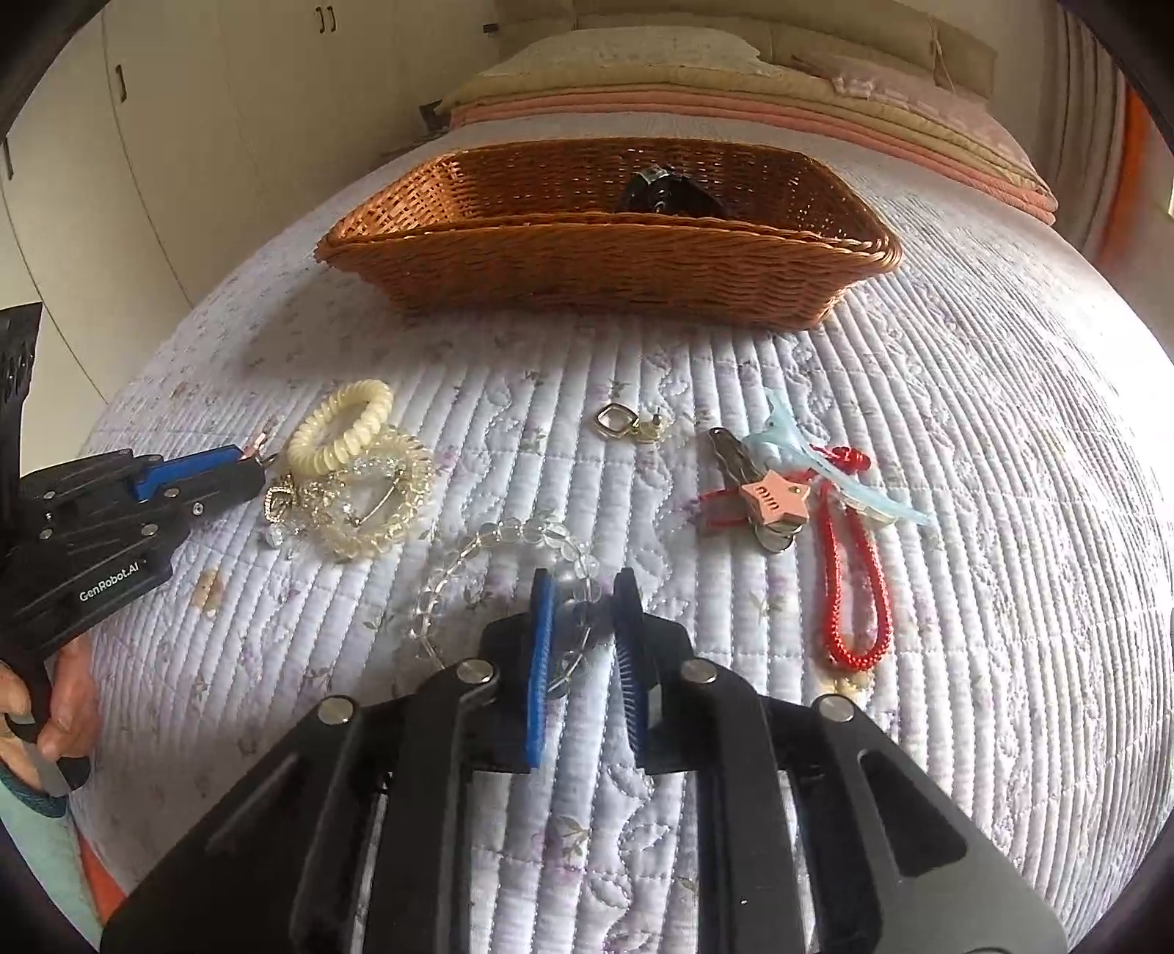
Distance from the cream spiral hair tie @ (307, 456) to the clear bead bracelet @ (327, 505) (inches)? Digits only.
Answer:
1.1
